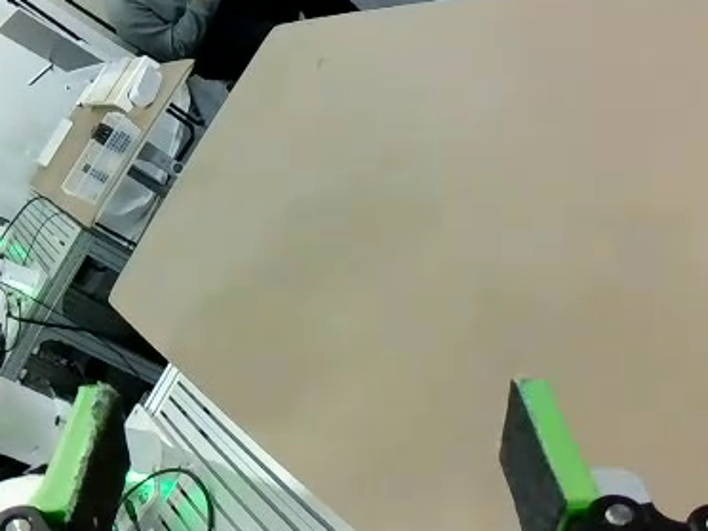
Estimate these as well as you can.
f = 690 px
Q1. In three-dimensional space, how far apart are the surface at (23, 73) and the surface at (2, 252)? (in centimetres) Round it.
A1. I get 131 centimetres.

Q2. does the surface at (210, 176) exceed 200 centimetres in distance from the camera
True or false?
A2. False.

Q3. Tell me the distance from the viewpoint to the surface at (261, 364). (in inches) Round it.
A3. Estimated at 30 inches.

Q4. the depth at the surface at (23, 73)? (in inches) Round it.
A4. It's roughly 128 inches from the lens.

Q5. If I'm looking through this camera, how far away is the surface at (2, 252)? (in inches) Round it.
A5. The depth is 96 inches.

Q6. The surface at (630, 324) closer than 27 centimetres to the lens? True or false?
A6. False.

